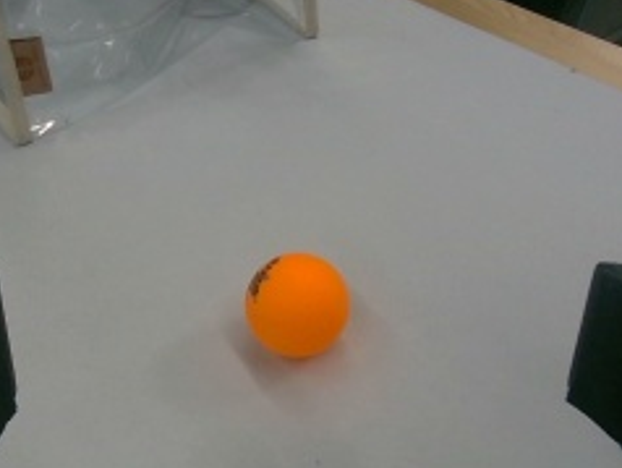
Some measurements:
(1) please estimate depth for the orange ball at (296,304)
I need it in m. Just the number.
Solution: 0.205
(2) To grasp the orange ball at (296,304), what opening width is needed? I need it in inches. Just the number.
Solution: 1.5
